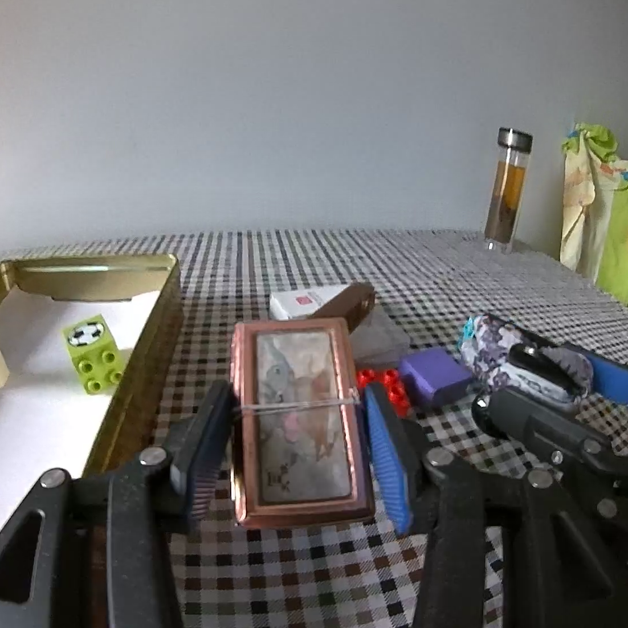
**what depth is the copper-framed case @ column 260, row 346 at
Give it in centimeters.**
12.0 cm

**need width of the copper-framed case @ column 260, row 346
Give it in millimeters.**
40 mm

